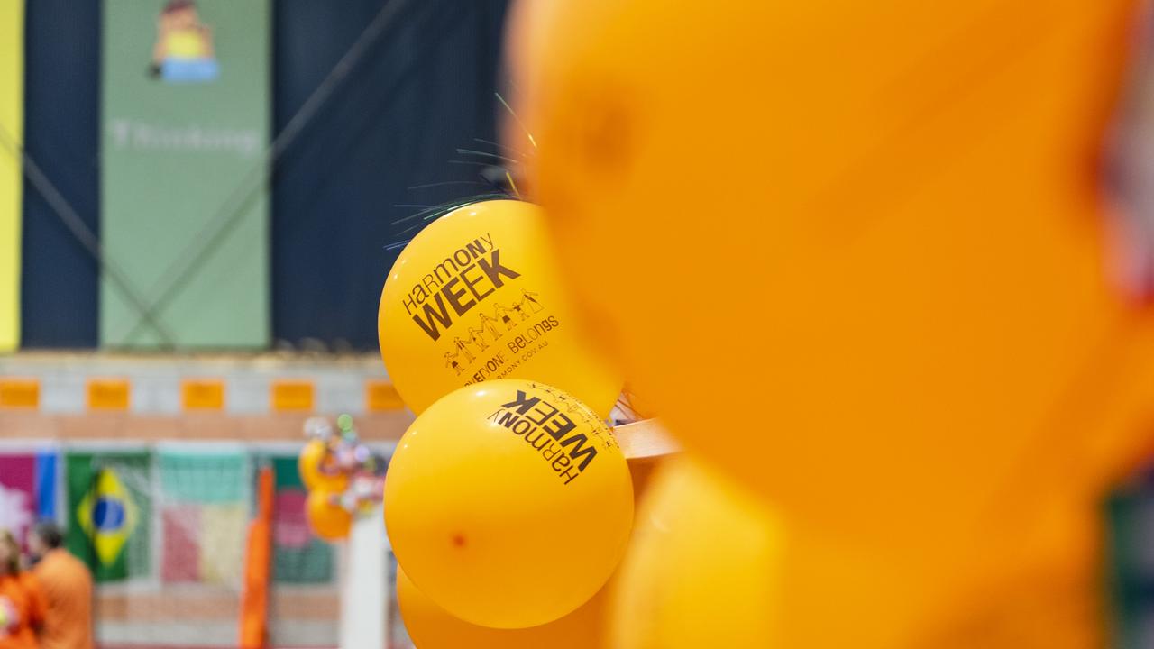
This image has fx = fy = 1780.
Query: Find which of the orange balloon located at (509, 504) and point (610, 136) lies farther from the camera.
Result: The orange balloon located at (509, 504).
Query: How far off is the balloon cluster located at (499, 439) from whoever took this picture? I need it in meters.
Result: Around 1.790 m.
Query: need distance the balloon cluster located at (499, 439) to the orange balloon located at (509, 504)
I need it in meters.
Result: Around 0.067 m.
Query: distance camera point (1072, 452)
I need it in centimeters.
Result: Around 141.5 cm.
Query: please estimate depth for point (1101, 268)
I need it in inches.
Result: Around 55.3 in.
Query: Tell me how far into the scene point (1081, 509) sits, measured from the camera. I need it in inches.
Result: Around 55.9 in.
